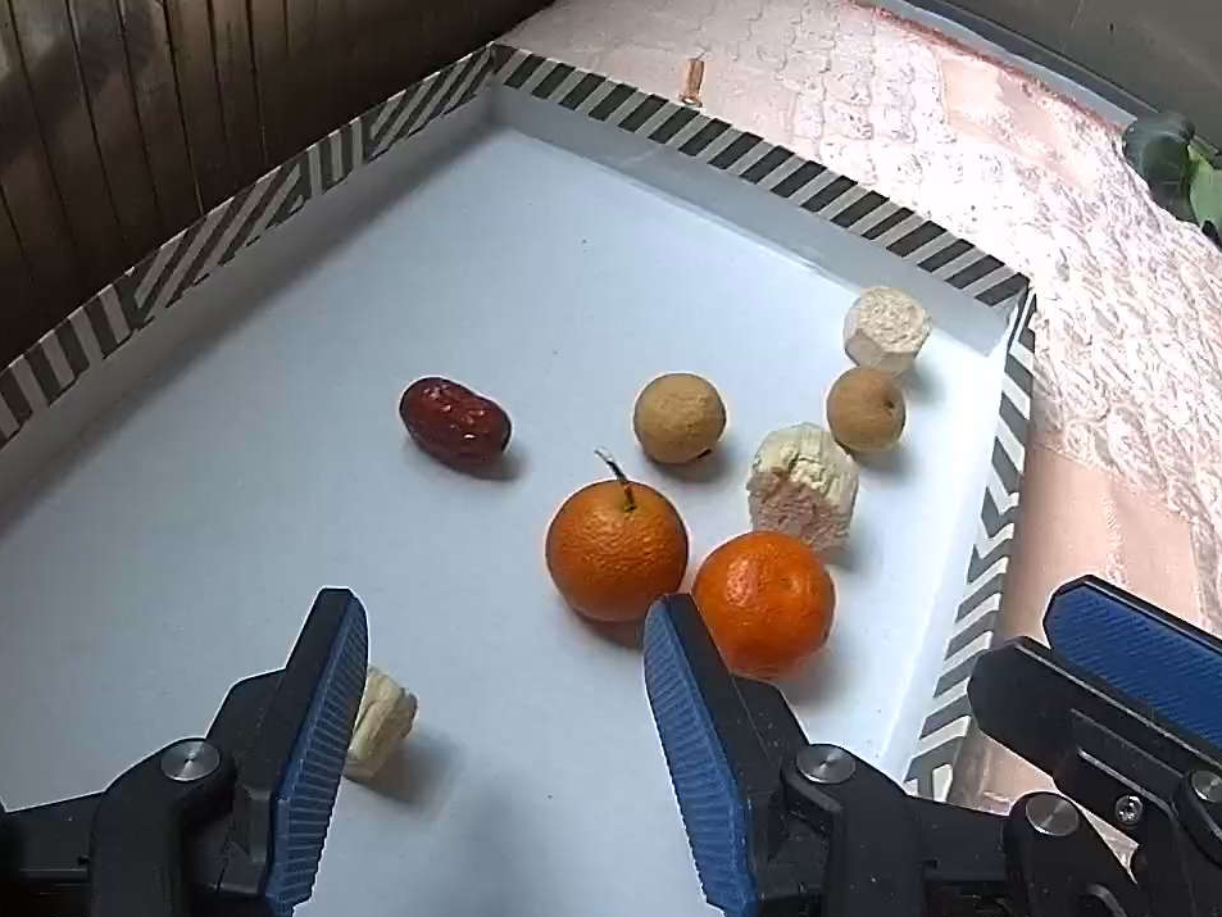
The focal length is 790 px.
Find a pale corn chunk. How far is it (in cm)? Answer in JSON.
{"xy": [382, 720], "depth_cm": 14.0}
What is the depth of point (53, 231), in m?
0.245
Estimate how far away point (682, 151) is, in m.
0.274
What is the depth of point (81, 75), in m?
0.224
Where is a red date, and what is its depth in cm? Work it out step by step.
Position in the image: (455, 417)
Endpoints: (399, 399), (505, 450)
Size in pixels = √((505 − 399)² + (450 − 399)²) = 118 px
Real size ≈ 2.9 cm
Distance = focal length × real size / size in pixels = 790 × 2.9 / 118 = 19.4 cm
